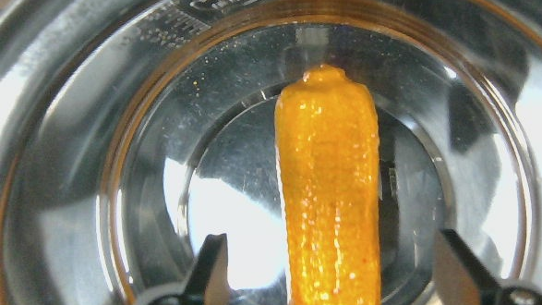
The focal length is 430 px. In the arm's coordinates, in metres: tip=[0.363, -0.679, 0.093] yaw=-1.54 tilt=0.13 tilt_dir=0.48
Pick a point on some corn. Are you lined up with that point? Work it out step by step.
Corn: pixel (328, 188)
Where the gripper would land: (329, 231)
Offset right in the image ~ 0.001 m
Offset up in the image ~ 0.019 m
Image right, in the arm's axes = (cos(yaw), sin(yaw)) = (cos(-1.54), sin(-1.54)) = (0.031, -1.000)
Image up, in the arm's axes = (-sin(yaw), cos(yaw)) = (1.000, 0.031)
Move = offset right * image right + offset up * image up = 0.001 * (0.031, -1.000) + 0.019 * (1.000, 0.031) = (0.019, 0.000) m
Target = tip + move = (0.363, -0.679) + (0.019, 0.000) = (0.382, -0.679) m
Distance to move = sqrt(0.019**2 + 0.000**2) = 0.019 m
Lined up (within 0.02 m)? 0.019 < 0.02, so yes
